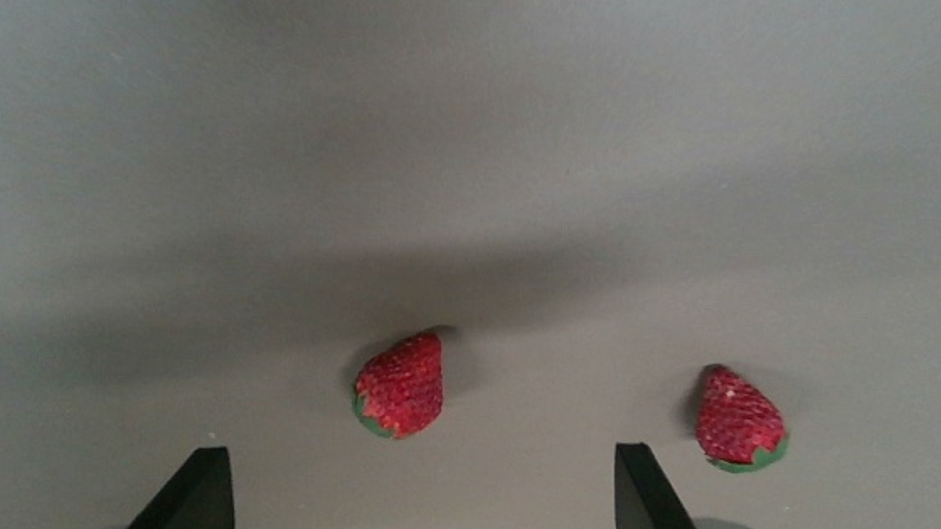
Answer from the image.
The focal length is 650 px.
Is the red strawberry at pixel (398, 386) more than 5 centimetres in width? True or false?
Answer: false
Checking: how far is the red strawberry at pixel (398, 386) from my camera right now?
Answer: about 22.3 centimetres
